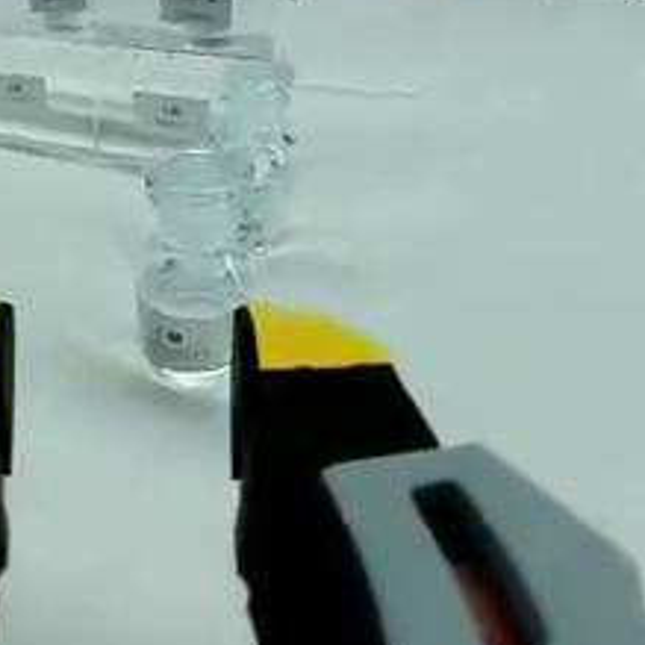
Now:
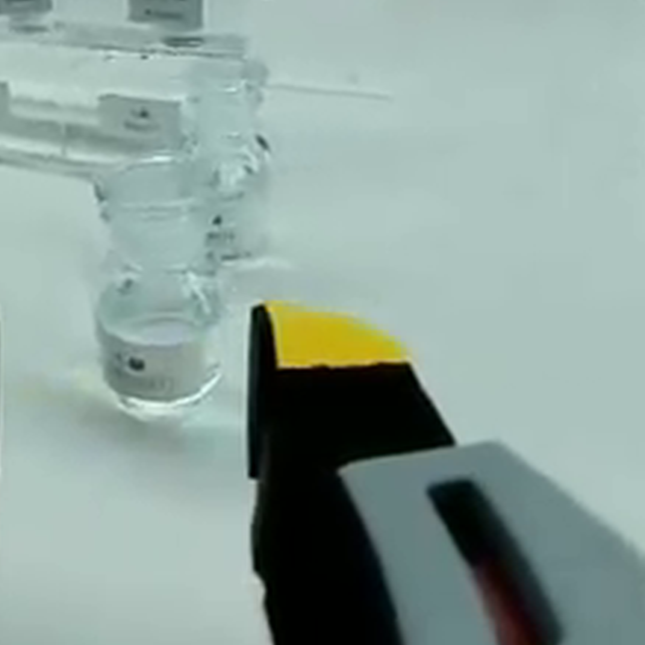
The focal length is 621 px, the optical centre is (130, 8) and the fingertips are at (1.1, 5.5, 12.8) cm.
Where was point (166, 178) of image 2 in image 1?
[207, 167]
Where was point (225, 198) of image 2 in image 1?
[254, 190]
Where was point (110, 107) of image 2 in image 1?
[142, 104]
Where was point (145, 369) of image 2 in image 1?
[183, 341]
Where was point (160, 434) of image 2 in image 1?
[193, 404]
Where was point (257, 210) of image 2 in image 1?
[281, 202]
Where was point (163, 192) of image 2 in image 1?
[205, 180]
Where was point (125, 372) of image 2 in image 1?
[164, 345]
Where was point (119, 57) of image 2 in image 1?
[148, 56]
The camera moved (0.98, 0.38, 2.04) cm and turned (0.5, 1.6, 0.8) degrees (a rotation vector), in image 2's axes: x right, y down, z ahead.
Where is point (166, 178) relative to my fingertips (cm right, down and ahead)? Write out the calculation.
Match in image 1: (207, 167)
Lens distortion: small
Corrected for the turn = (207, 167) rotated by (-0.5, -1.6, -0.8) degrees = (192, 171)
Disparity in x = 192 - 166 = 26 px
Pixels from centre = 192 - 130 = 62 px
Depth = (focal length * move right - pixels from centre * move ahead) / disparity = (621 * 0.98 - 62 * 2.04) / 26 = (608.58 - 126.48) / 26 = 482.1 / 26 = 18.5 cm
Right of the camera = (x - centre x) * depth / focal length = (166 - 130) * 18.5 / 621 = 1.1 cm
Down from the camera = (y - centre y) * depth / focal length = (178 - 8) * 18.5 / 621 = 5.1 cm
Offset = (right, down, depth) - fingertips = (1.1, 5.1, 18.5) - (1.1, 5.5, 12.8) = (0.0, -0.4, 5.7) cm
Between the fingers? no
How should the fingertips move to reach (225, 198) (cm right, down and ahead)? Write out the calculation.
Match in image 1: (254, 190)
Lens distortion: too large to triangulate
Depth ≈ 26.0 cm
Right of the camera ≈ 4.1 cm
Down from the camera ≈ 8.3 cm
Offset = (right, down, depth) - fingertips = (4.1, 8.3, 26.0) - (1.1, 5.5, 12.8) = (3.0, 2.8, 13.2) cm
Between the fingers? no
